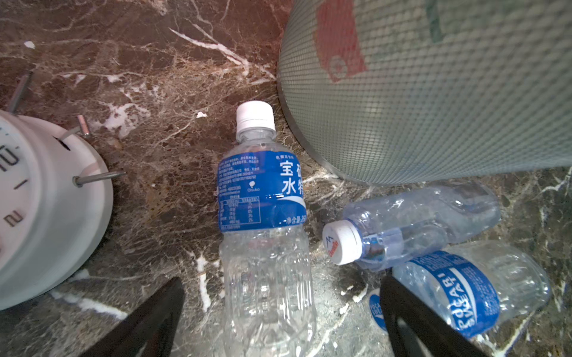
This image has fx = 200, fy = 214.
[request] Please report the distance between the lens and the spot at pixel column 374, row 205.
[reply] I'd estimate 6.6 inches.
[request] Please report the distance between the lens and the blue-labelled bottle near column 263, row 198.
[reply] I'd estimate 4.9 inches.
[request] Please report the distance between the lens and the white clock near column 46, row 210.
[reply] I'd estimate 4.1 inches.
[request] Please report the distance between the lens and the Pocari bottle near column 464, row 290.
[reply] I'd estimate 6.1 inches.
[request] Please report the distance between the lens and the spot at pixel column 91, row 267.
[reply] I'd estimate 5.7 inches.
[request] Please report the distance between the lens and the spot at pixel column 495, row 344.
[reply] I'd estimate 9.0 inches.
